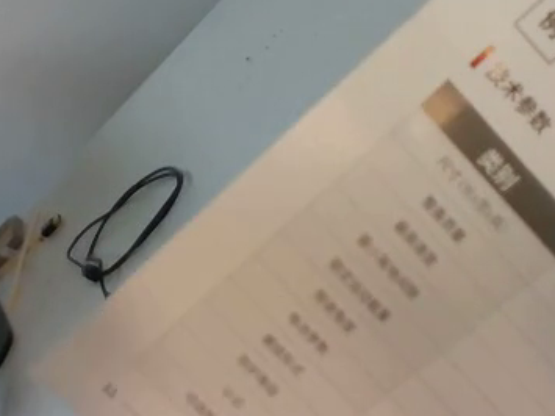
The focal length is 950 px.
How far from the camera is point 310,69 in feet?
3.047

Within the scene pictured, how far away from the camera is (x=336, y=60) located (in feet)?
2.913

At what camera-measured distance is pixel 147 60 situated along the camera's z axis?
4.694 ft

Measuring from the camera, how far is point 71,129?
58.37 inches

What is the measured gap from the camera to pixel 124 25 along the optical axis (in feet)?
4.576

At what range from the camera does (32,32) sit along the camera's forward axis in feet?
4.494

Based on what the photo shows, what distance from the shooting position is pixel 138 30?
1.402m

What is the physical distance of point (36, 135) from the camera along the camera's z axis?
4.847 feet
